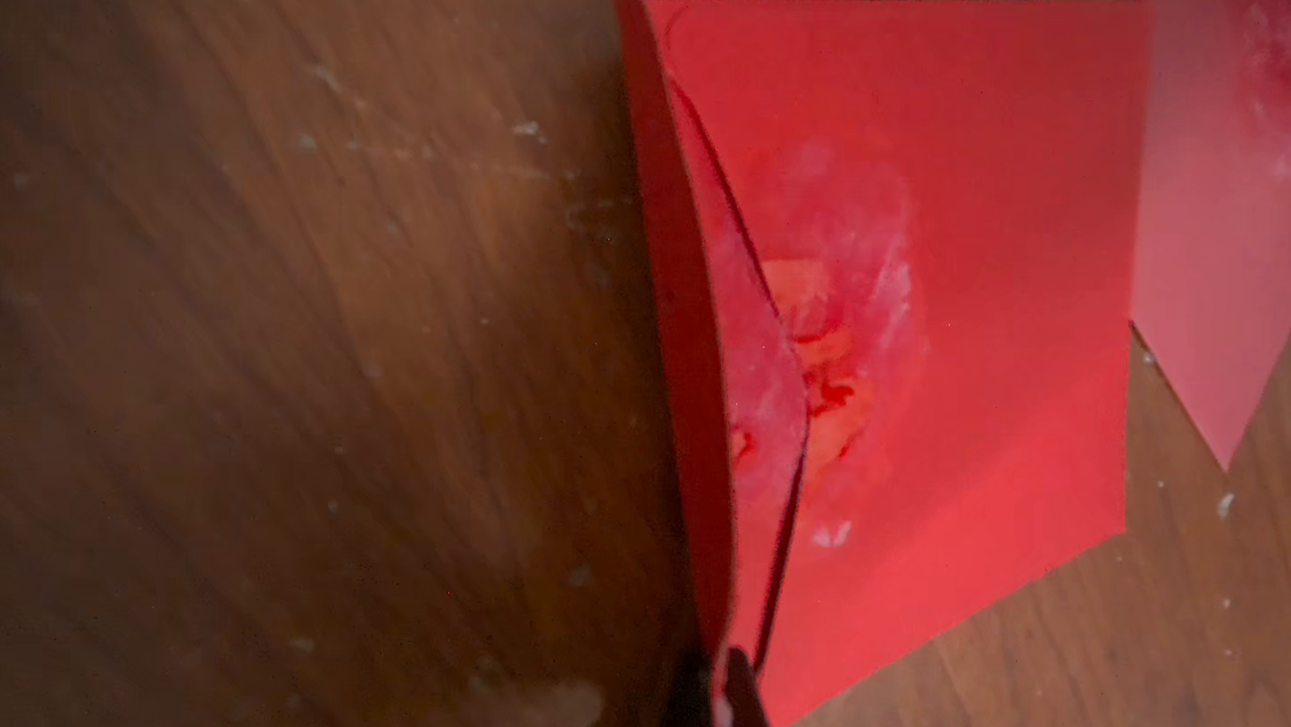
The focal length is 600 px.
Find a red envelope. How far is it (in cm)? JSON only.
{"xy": [892, 153], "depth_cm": 10.0}
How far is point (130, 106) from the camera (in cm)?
6.6
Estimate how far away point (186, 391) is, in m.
0.069
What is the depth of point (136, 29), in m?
0.066
